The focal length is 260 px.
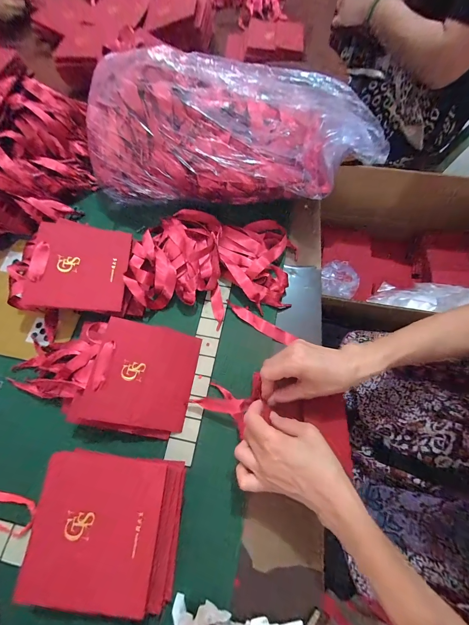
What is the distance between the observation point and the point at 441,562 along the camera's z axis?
0.33 meters

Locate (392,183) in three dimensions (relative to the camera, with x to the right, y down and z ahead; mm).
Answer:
(401, -327, 655)

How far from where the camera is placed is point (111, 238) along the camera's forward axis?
16.98 inches

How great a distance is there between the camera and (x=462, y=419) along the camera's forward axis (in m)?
0.35

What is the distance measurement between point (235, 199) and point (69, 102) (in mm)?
394

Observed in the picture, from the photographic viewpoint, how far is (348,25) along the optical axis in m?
0.65

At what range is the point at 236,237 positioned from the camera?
45.3 cm

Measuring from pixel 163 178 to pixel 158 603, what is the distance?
555 mm

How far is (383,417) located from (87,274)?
54.0cm

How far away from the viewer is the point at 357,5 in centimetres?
59.3

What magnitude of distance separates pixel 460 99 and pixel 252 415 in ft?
2.96

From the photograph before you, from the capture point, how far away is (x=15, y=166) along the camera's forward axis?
43.7 centimetres

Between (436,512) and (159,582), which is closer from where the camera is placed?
(159,582)

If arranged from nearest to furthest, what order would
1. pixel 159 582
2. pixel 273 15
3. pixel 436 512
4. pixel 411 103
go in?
1. pixel 159 582
2. pixel 436 512
3. pixel 411 103
4. pixel 273 15

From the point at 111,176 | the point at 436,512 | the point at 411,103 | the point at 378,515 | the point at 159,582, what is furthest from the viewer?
the point at 411,103

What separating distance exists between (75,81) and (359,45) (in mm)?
756

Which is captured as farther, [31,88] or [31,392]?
[31,88]

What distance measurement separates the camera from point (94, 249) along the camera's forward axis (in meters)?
0.42

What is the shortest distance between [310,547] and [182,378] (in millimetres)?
273

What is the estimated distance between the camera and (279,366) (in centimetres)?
31.9

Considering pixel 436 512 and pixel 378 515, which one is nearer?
pixel 436 512

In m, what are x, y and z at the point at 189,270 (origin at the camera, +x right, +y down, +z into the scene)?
(-0.075, -0.070, 0.428)

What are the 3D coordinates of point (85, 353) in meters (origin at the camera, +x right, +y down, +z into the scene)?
(-0.218, 0.060, 0.377)
